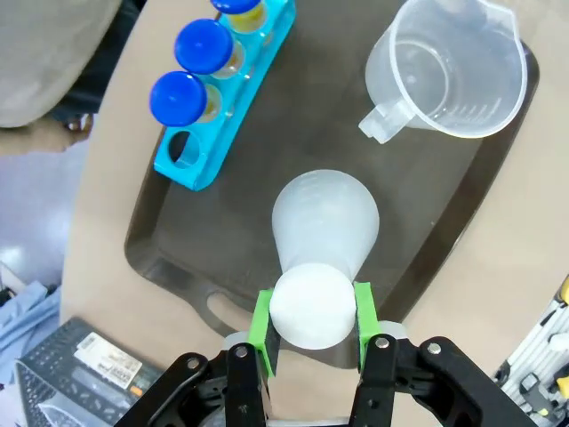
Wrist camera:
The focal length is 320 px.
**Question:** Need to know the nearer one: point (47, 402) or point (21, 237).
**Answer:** point (47, 402)

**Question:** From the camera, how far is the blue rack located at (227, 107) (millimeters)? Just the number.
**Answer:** 226

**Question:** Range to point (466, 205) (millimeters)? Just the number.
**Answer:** 271

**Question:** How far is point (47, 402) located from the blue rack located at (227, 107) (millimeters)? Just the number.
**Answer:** 430

